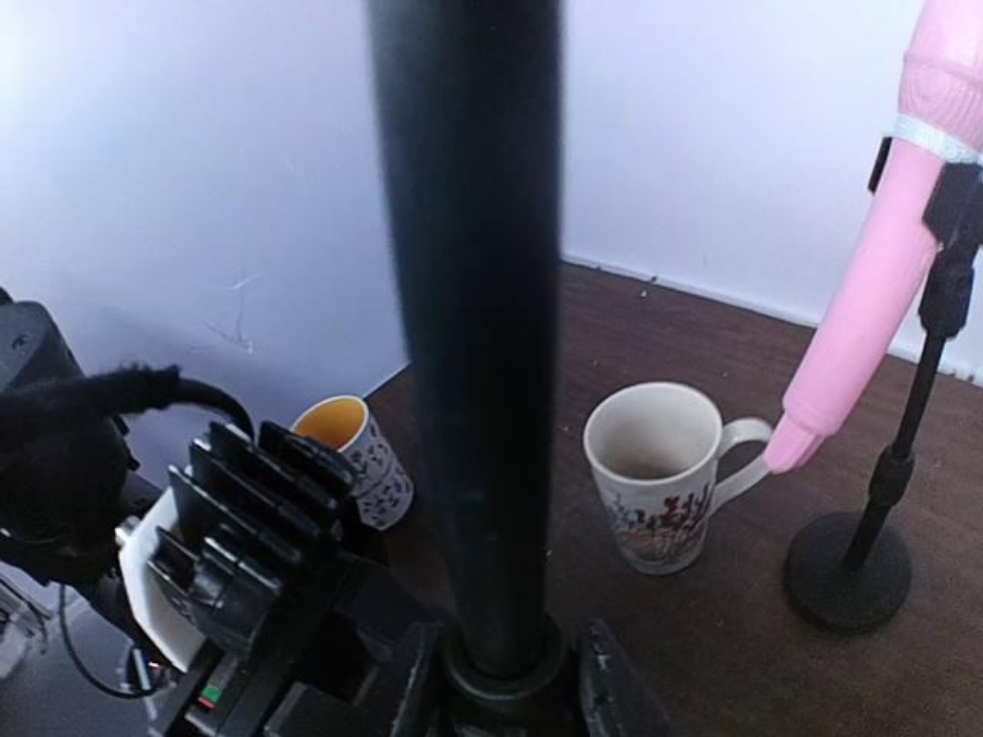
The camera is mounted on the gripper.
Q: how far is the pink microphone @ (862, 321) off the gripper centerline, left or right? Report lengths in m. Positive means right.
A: +0.145
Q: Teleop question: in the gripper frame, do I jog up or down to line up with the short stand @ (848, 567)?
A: down
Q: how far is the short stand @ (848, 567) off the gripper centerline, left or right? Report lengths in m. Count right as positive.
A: +0.265
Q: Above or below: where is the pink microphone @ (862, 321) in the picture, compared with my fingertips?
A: above
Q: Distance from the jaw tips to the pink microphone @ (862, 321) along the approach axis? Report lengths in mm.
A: 105
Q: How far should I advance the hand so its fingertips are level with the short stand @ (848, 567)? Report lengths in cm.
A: 16.6
